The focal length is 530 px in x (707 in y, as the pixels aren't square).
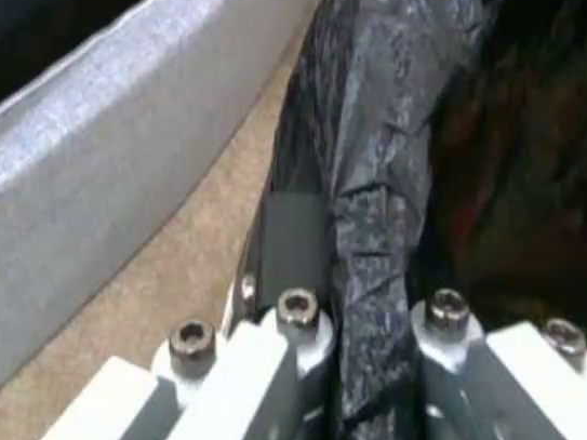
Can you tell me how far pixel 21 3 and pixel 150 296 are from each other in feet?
0.820

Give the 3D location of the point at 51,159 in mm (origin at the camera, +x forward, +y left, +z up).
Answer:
(384, 178, 34)

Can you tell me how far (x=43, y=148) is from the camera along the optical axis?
0.377m

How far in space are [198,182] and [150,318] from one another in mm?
130

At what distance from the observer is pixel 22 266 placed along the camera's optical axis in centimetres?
41.1

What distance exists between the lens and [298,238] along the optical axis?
107mm

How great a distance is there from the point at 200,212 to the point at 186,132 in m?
0.085

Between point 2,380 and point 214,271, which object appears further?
point 214,271

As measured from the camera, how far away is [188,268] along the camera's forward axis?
54.9cm

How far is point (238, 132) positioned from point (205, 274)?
152 mm

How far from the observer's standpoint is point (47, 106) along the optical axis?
1.257ft

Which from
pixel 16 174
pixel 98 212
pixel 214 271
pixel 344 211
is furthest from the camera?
pixel 214 271

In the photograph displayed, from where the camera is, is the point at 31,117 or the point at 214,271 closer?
the point at 31,117

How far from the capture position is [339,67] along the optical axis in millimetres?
112

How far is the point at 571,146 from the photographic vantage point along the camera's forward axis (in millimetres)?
215

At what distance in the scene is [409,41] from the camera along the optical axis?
110 millimetres

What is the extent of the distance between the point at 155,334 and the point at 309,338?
0.442 meters

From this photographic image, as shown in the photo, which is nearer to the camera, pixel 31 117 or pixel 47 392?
pixel 31 117

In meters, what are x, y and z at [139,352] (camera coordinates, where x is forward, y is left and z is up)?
(0.500, 0.144, -0.093)

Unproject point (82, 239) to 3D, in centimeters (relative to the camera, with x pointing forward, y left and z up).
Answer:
(45.7, 18.3, -1.2)

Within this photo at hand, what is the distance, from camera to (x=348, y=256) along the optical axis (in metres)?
0.098

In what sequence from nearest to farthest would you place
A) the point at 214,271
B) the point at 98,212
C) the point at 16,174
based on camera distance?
the point at 16,174 < the point at 98,212 < the point at 214,271

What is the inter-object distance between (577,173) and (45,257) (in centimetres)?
38.5
